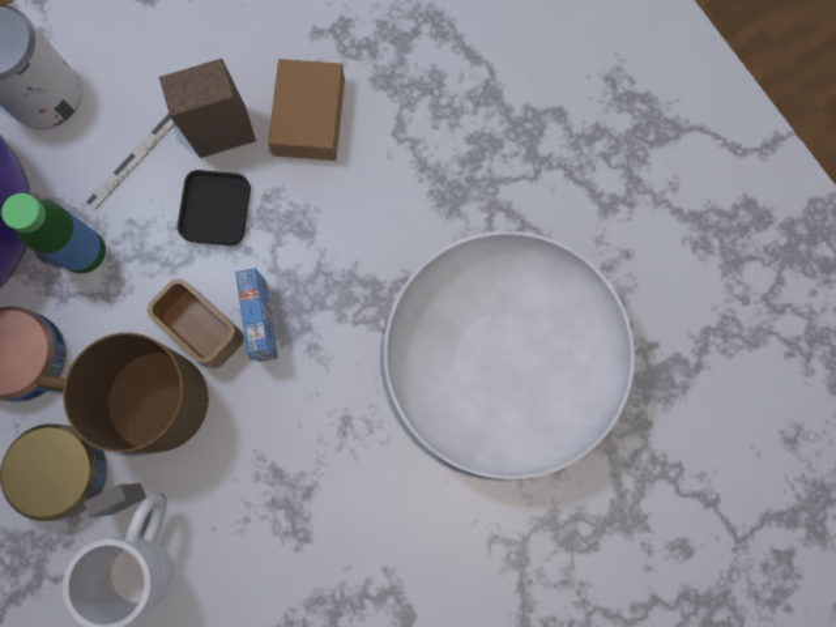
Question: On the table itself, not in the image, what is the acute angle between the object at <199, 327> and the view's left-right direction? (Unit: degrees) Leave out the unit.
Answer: 42

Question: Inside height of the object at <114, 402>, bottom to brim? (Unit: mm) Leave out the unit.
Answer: 92

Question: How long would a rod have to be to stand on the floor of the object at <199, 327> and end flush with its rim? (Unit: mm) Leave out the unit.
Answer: 36

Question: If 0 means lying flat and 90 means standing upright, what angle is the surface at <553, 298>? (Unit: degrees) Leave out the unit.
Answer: 27

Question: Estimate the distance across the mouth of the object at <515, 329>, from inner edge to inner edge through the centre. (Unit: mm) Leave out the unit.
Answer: 211

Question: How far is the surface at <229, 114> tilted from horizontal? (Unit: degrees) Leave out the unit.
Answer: 90

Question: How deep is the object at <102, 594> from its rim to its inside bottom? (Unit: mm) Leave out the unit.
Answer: 79

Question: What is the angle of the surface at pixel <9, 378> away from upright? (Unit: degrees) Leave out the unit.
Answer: 90

